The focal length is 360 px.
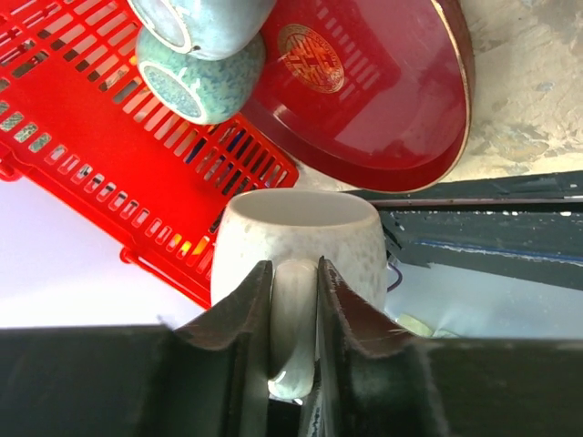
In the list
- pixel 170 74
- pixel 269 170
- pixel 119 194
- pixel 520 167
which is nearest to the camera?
pixel 520 167

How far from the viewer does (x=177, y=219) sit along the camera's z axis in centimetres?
44.4

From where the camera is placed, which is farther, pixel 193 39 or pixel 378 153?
pixel 378 153

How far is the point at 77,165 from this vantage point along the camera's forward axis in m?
0.392

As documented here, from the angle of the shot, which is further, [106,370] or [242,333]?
[242,333]

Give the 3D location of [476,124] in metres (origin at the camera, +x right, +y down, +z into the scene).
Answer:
(0.131, -0.073, 0.262)

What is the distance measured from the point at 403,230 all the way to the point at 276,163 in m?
0.202

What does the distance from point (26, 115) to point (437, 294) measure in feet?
2.037

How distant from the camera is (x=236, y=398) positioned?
60 millimetres

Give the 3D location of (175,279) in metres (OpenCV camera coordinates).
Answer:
(-0.150, 0.067, 0.434)

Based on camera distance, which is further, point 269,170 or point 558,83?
point 269,170

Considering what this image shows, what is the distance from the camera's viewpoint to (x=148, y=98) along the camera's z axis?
43.4 centimetres

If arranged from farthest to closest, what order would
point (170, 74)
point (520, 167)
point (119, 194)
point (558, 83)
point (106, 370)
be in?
point (119, 194)
point (170, 74)
point (520, 167)
point (558, 83)
point (106, 370)

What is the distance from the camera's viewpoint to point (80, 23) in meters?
0.398

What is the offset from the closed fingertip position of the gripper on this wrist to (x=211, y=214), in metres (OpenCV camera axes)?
(-0.112, -0.031, 0.317)

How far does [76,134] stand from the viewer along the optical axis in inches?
15.45

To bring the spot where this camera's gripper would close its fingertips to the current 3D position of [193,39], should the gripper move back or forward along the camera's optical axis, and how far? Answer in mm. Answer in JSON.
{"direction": "forward", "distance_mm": 74}

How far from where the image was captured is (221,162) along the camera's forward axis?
48.3 centimetres

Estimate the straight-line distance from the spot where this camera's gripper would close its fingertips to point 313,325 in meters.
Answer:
0.031

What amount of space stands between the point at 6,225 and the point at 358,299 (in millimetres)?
775

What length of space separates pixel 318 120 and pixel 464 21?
20.3 cm

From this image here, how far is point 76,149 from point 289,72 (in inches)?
9.84

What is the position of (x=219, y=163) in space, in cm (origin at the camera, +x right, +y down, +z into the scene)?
(-10.7, -8.1, 48.1)

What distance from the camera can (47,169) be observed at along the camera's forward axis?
0.375 metres

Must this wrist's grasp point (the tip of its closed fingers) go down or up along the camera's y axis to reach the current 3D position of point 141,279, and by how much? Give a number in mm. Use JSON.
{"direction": "down", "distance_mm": 98}

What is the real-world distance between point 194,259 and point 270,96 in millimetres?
220

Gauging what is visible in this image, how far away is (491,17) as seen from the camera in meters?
0.194
